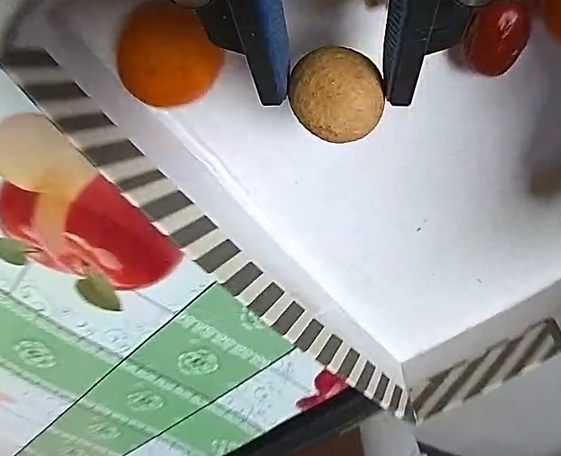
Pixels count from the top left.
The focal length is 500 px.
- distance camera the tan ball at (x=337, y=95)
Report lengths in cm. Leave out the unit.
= 11.1
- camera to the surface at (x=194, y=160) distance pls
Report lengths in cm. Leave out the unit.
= 16.4
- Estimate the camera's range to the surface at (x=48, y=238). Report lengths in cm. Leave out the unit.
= 19.0
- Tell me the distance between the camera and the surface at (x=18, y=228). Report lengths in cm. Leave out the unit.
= 18.6
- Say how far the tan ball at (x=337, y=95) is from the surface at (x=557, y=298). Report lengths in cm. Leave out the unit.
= 16.2
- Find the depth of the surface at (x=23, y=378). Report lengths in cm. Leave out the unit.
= 25.0
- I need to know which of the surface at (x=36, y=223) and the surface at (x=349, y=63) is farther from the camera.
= surface at (x=36, y=223)
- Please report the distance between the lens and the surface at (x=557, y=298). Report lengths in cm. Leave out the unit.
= 20.5
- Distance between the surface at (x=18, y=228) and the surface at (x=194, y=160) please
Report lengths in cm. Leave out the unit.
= 8.6
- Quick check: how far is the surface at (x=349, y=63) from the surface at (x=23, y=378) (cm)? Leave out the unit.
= 24.9
